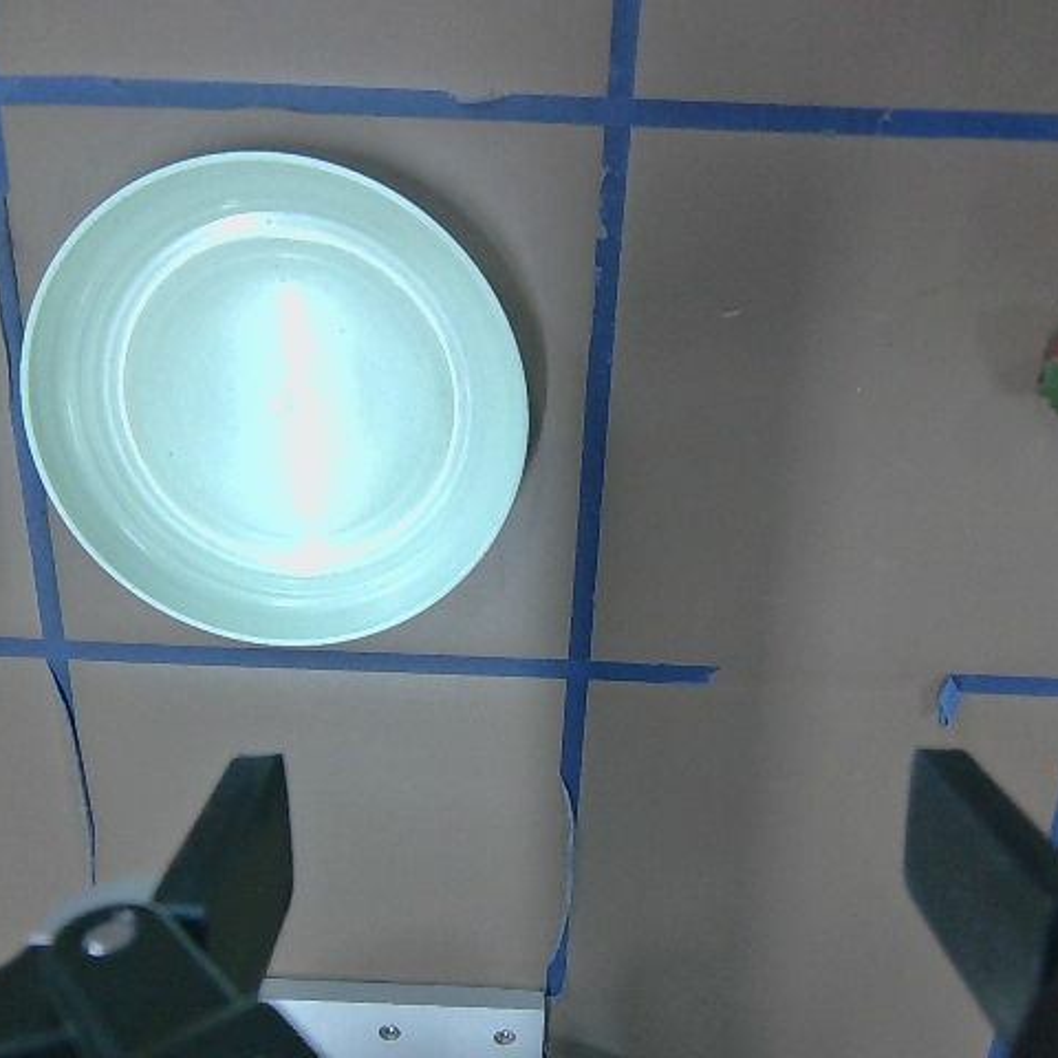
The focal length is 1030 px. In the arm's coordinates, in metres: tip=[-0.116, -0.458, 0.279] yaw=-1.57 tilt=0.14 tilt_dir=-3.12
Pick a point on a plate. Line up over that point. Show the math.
Plate: at (276, 408)
Going straight down, the gripper lands at: (561, 391)
Gap right in the image ≈ -0.116 m
Gap up in the image ≈ -0.004 m
Image right, in the arm's axes = (cos(yaw), sin(yaw)) = (cos(-1.57), sin(-1.57)) = (0.001, -1.000)
Image up, in the arm's axes = (-sin(yaw), cos(yaw)) = (1.000, 0.001)
Move = gap right × image right + gap up × image up = -0.116 × (0.001, -1.000) + (-0.004) × (1.000, 0.001) = (-0.004, 0.116) m
Target = tip + move = (-0.116, -0.458) + (-0.004, 0.116) = (-0.120, -0.342) m
Length of the move = √((-0.004)² + 0.116²) = 0.116 m
Lined up before the move (within 0.02 m)? 0.116 ≥ 0.02, so no
